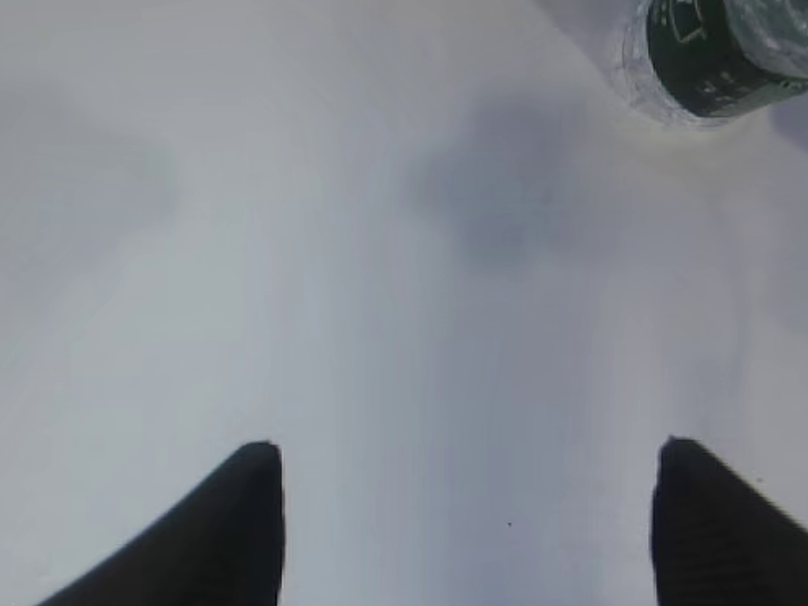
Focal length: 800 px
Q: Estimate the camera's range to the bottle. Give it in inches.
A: 8.7 in.
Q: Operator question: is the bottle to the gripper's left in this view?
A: No.
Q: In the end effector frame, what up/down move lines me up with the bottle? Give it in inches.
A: 2.6 in up.
